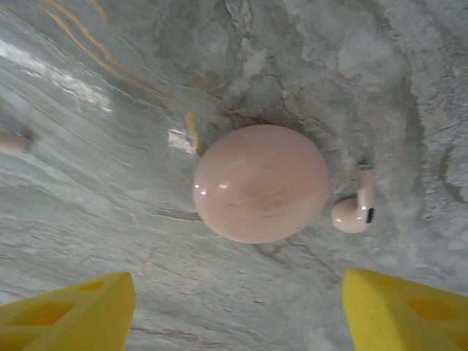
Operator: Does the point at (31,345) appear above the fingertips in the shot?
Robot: no
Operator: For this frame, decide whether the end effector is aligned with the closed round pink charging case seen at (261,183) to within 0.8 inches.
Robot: no
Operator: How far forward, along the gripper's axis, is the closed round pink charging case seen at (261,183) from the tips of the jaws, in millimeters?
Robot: 14 millimeters
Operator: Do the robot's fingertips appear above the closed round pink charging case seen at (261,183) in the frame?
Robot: no
